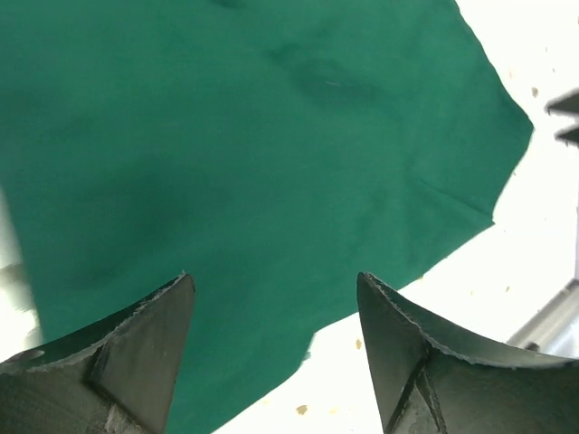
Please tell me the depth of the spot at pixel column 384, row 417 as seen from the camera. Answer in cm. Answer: Roughly 11.0 centimeters.
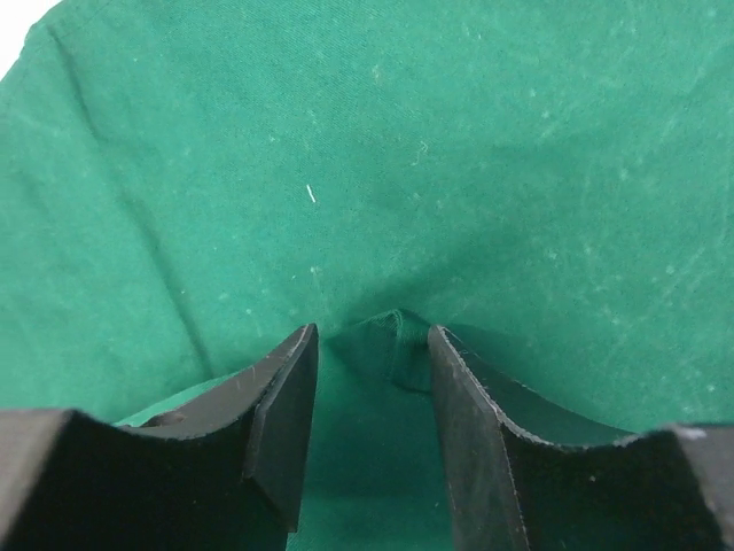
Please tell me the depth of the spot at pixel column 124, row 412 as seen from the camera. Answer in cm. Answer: Roughly 20.9 centimeters.
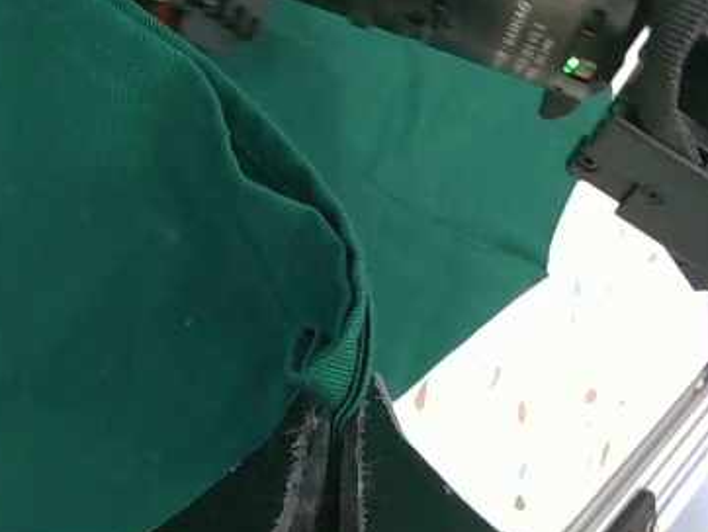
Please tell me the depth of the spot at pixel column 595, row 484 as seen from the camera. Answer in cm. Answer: Roughly 63.2 centimeters.
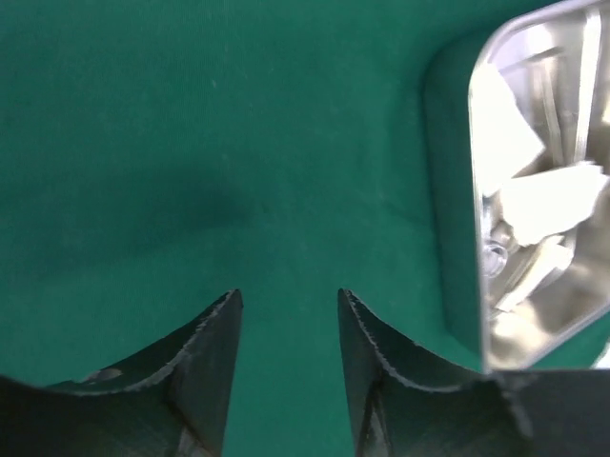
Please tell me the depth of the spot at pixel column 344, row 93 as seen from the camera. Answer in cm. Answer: Roughly 18.6 centimeters.
